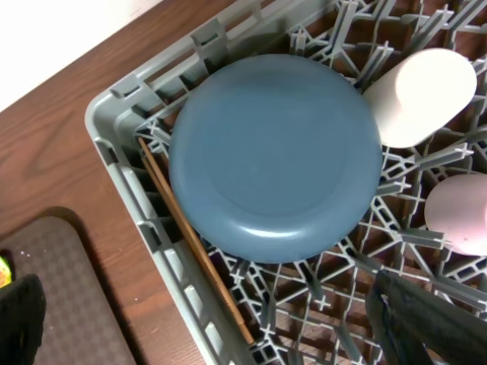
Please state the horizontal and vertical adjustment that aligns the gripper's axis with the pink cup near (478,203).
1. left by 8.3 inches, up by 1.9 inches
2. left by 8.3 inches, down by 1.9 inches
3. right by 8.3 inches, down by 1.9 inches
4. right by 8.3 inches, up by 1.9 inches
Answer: 3
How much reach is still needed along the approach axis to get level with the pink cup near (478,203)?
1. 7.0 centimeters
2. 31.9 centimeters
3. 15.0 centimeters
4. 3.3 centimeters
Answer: 3
